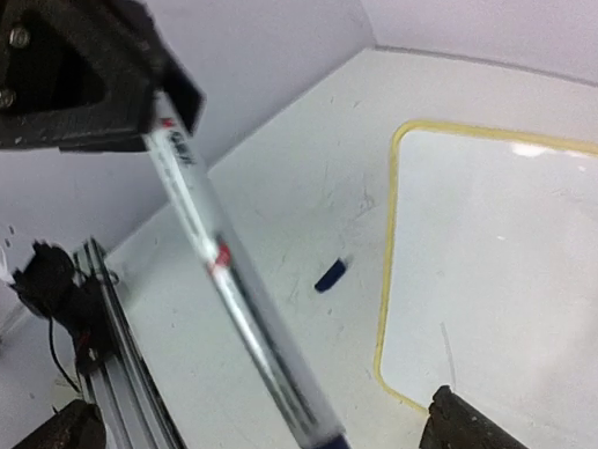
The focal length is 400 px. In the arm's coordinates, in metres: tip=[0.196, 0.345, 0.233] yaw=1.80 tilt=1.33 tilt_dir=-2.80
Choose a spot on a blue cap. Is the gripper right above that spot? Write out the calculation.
Blue cap: pixel (332, 274)
Spot straight below the gripper: below the image
Gap right in the image: about -0.027 m
Gap up in the image: about 0.249 m
Image right, in the arm's axes = (cos(yaw), sin(yaw)) = (cos(1.80), sin(1.80)) = (-0.227, 0.974)
Image up, in the arm's axes = (-sin(yaw), cos(yaw)) = (-0.974, -0.227)
Move = gap right * image right + gap up * image up = -0.027 * (-0.227, 0.974) + 0.249 * (-0.974, -0.227) = (-0.236, -0.083) m
Target = tip + move = (0.196, 0.345) + (-0.236, -0.083) = (-0.040, 0.262) m
Distance to move = sqrt((-0.236)^2 + (-0.083)^2) = 0.250 m
Lined up (within 0.02 m)? 0.250 >= 0.02, so no
